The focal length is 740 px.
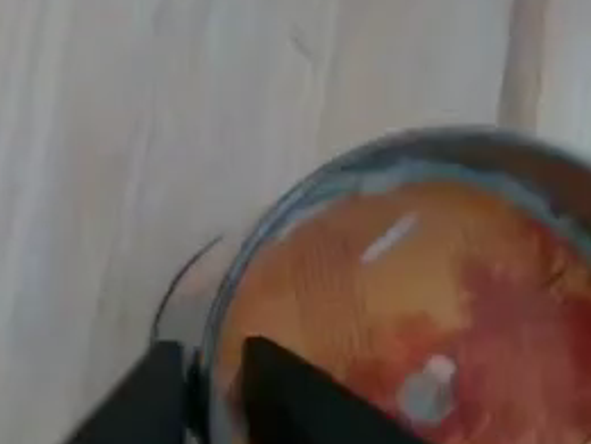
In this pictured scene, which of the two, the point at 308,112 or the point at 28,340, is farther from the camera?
the point at 308,112

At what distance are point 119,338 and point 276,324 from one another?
0.08 metres

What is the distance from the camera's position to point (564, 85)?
0.22 metres

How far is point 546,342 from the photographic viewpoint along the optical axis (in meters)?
0.12

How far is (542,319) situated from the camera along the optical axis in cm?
11.9

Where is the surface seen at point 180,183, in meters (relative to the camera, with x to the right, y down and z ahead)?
(-0.029, -0.010, 0.185)

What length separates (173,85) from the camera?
0.618 ft

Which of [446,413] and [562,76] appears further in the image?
[562,76]

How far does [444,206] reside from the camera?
0.389 feet

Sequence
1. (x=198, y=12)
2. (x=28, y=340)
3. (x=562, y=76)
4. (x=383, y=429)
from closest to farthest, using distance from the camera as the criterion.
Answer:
1. (x=383, y=429)
2. (x=28, y=340)
3. (x=198, y=12)
4. (x=562, y=76)

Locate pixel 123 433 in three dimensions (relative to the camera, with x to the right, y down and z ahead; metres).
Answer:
(-0.017, 0.021, 0.072)

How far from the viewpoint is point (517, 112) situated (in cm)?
21.1

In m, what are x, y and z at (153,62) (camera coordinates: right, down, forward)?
(-0.037, -0.041, 0.188)

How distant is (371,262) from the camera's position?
0.12 metres

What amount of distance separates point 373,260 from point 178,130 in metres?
0.09

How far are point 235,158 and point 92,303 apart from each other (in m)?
0.05

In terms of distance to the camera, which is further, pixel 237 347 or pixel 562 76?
pixel 562 76

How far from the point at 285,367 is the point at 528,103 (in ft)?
0.47

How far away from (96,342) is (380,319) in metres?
0.09

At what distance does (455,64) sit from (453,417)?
119 mm

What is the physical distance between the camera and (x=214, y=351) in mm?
101

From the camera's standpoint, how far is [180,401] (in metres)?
0.08

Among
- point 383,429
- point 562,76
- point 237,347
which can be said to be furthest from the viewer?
point 562,76
